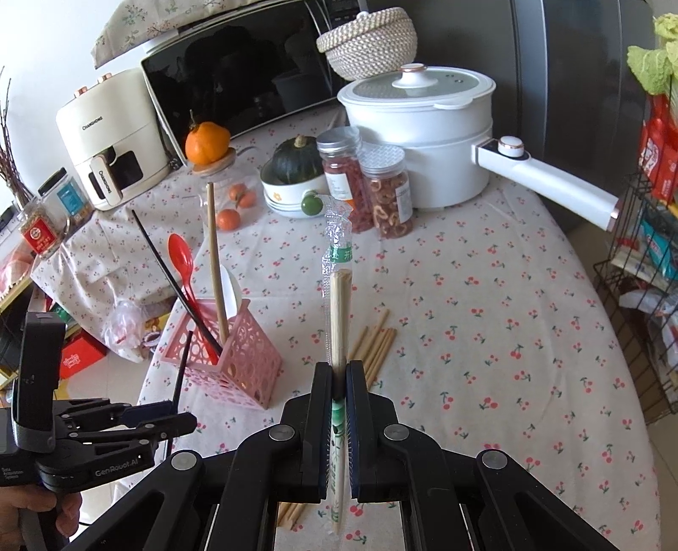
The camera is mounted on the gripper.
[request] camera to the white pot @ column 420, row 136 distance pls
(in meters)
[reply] 0.357 meters
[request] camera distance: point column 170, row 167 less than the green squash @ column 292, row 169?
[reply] Nope
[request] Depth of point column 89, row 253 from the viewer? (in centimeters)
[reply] 56.4 centimeters
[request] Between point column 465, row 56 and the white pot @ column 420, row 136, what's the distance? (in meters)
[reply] 0.391 meters
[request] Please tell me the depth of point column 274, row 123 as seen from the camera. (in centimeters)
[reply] 62.0 centimeters
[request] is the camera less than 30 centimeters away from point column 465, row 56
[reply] Nope
